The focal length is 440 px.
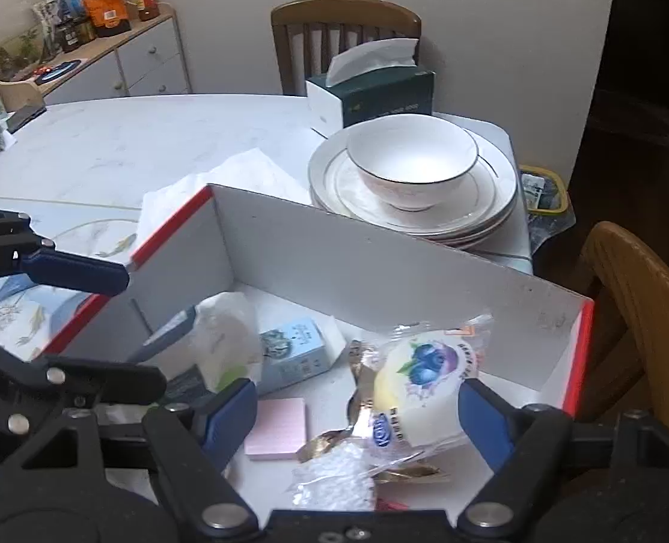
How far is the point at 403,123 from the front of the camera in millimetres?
411

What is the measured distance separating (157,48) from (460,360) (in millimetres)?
1364

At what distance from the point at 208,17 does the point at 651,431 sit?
1487 millimetres

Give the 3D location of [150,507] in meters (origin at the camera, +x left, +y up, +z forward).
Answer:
(0.027, -0.034, 0.055)

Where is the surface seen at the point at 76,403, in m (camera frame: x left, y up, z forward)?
(0.089, -0.044, 0.131)

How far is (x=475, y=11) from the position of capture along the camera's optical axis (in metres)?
1.010

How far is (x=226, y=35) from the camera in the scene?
124.9 centimetres

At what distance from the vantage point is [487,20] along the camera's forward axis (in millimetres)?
1016

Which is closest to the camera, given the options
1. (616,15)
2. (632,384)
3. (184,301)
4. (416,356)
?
(416,356)

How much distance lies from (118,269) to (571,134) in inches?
52.36

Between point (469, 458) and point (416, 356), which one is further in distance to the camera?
point (469, 458)

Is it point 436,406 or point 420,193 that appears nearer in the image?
point 436,406

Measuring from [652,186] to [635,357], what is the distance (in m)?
1.815

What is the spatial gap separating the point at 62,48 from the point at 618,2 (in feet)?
9.017

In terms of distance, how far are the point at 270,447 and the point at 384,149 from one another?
0.920 ft

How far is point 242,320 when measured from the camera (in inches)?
10.23

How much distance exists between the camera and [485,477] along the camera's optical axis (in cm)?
26.2

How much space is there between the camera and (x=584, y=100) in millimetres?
1080

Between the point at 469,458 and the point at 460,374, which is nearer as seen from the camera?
the point at 460,374

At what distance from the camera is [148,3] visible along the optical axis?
44.90 inches

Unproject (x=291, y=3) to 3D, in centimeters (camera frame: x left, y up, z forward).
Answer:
(12.8, 74.9, 109.2)

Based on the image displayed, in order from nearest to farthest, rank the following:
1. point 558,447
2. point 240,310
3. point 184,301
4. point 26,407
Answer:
1. point 558,447
2. point 26,407
3. point 240,310
4. point 184,301

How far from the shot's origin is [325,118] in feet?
1.773
